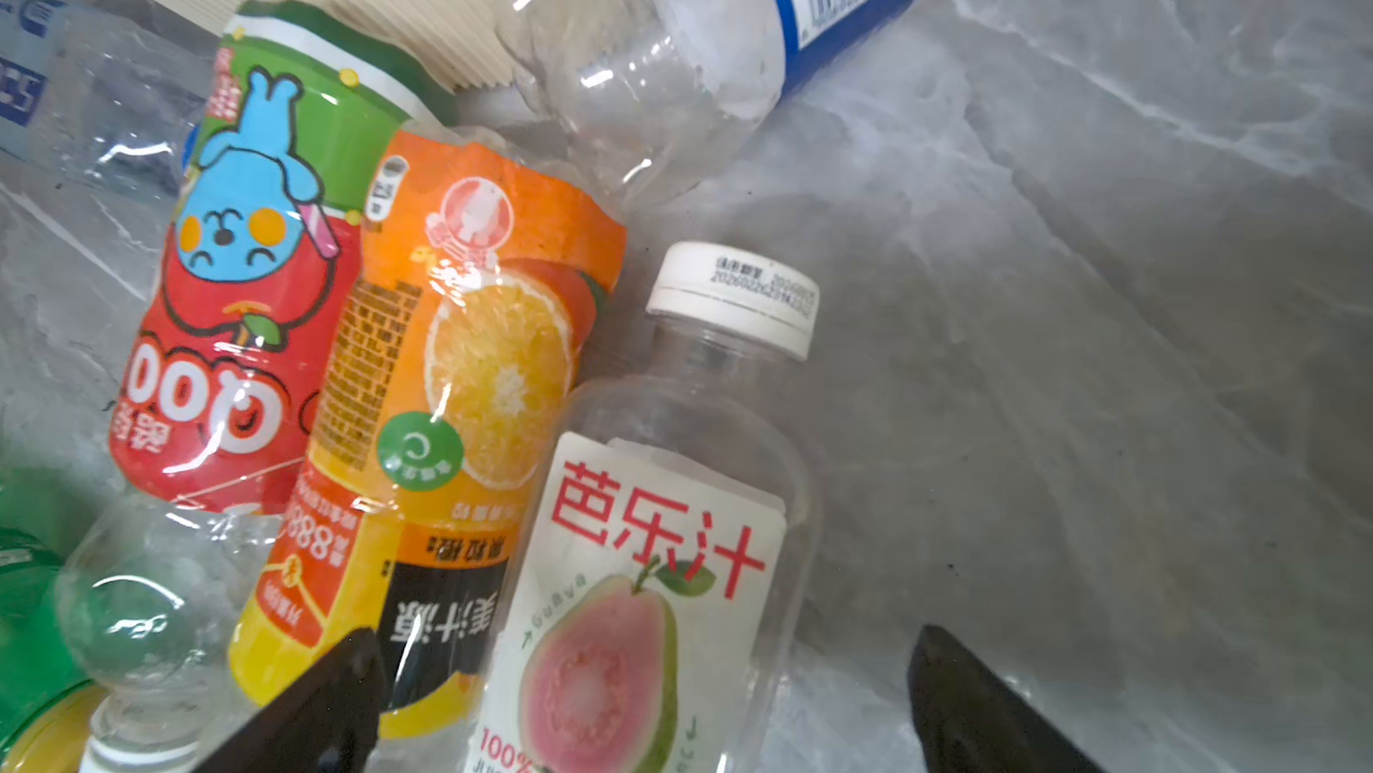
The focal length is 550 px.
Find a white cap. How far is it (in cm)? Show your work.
Pixel: (720, 284)
Opposite edges: (659, 270), (815, 318)
Apparent span = sqrt((815 - 659)^2 + (318 - 270)^2) = 163 px
Physical span: about 3.7 cm
Distance from the camera = focal length * physical span / apparent span = 550 * 3.7 / 163 = 12.5 cm
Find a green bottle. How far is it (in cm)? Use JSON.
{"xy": [6, 693], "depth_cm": 16.4}
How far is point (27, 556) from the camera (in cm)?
18.9
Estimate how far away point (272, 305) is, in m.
0.139
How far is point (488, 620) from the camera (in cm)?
13.0
